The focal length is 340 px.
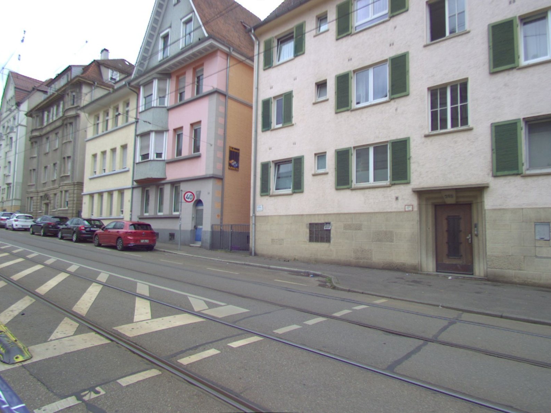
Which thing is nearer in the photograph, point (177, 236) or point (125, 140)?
point (177, 236)

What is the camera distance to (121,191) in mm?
24612

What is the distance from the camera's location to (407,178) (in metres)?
11.5

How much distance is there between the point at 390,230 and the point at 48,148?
39.3 m

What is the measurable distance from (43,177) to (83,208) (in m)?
14.4

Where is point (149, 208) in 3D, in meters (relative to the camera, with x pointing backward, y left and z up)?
(-21.85, 8.13, -0.15)

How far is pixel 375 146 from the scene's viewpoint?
1240 cm

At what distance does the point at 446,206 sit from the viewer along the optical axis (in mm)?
11077

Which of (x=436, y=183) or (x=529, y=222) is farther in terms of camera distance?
(x=436, y=183)

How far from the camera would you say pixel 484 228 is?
33.1 feet

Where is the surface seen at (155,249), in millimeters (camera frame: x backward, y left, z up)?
(-16804, 5926, -2063)

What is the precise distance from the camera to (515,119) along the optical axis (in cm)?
975

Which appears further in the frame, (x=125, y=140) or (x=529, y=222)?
(x=125, y=140)

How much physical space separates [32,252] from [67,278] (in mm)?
9476

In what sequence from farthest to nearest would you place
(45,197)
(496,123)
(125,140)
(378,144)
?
(45,197), (125,140), (378,144), (496,123)

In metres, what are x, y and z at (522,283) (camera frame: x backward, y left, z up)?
(-9.40, -6.57, -1.99)

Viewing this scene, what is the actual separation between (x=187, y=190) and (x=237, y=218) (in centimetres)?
324

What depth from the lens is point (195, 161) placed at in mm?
19030

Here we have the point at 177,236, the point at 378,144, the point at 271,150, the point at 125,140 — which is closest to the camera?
the point at 378,144

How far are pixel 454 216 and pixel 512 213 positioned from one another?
161cm

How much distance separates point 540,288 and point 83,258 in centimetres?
1611

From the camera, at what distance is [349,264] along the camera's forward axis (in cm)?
1263

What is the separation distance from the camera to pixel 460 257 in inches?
479
